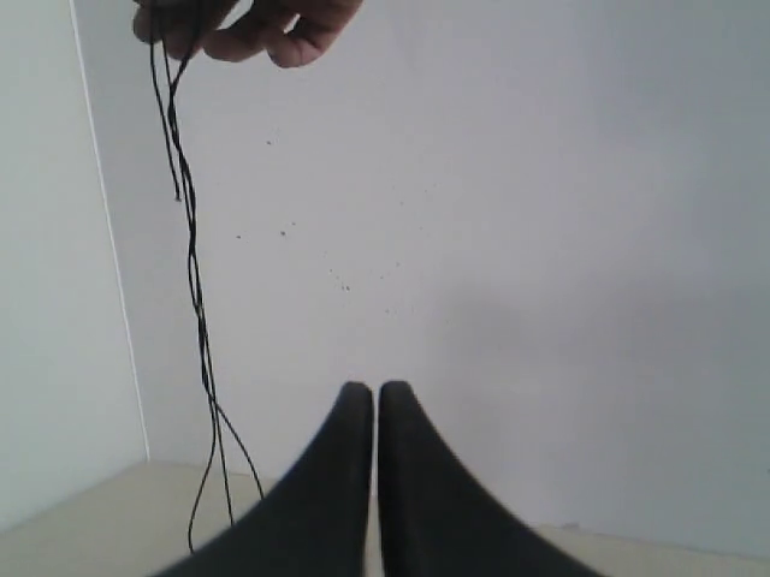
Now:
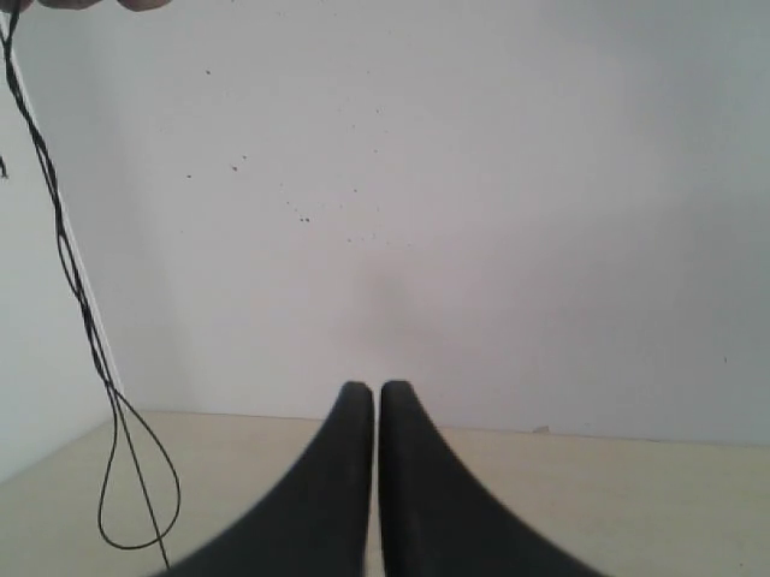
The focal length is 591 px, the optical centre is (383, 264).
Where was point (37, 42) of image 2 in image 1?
[115, 101]
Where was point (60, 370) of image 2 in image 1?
[88, 412]
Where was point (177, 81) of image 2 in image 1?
[239, 147]
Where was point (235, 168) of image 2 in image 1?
[283, 233]
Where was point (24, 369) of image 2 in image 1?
[55, 408]
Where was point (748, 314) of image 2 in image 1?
out of view
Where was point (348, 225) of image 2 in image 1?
[386, 297]
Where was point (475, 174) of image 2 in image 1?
[516, 260]
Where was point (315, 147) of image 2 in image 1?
[362, 219]
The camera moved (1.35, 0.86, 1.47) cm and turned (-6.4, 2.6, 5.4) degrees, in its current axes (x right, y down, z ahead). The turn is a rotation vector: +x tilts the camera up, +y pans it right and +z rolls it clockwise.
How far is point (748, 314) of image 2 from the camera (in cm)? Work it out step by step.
In image 1: out of view, so can't triangulate
Depth ≈ 62.6 cm
